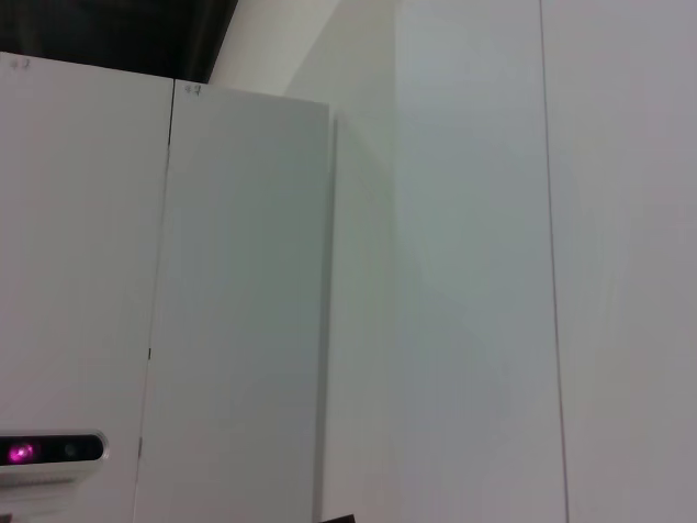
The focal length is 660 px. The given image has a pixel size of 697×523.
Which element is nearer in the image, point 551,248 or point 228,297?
point 551,248

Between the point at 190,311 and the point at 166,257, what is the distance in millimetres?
128

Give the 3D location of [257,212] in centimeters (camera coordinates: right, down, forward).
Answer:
(-20.8, -11.1, 151.5)

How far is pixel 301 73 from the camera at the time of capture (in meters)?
1.818

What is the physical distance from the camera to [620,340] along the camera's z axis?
0.664 metres

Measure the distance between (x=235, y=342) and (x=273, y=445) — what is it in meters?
0.240

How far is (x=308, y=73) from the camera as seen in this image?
175.3 cm

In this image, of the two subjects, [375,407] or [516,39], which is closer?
[516,39]

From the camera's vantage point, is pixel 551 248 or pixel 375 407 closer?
pixel 551 248

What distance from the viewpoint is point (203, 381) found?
143.7cm

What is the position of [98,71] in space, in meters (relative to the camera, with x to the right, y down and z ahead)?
(-0.547, -0.414, 1.474)

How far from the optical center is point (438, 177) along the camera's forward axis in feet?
3.413

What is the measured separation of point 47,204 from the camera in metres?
1.406

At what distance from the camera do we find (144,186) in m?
1.462

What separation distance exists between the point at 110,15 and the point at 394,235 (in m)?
3.196

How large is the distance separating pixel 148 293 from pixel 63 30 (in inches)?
124.30

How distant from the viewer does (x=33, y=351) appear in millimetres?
1364
